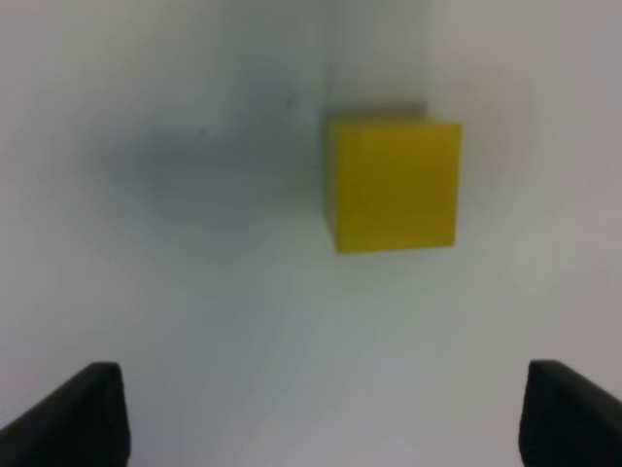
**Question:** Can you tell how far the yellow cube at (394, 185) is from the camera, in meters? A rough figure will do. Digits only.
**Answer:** 0.19

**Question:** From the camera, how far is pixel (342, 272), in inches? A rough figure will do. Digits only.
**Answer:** 9

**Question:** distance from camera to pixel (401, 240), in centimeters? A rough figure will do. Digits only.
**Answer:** 19

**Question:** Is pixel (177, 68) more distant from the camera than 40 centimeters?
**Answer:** No.

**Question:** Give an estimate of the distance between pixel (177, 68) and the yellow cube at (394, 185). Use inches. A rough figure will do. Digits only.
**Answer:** 3

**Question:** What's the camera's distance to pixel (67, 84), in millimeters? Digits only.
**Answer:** 199

